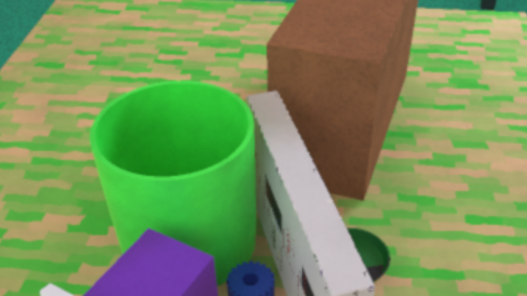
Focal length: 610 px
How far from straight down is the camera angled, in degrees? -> 50
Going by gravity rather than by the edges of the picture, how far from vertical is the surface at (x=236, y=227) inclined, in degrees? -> 1
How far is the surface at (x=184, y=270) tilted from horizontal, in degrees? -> 0
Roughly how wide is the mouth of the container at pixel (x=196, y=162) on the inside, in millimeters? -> 121
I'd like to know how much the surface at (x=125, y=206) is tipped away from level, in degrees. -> 89
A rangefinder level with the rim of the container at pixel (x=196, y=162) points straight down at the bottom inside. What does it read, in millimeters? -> 134
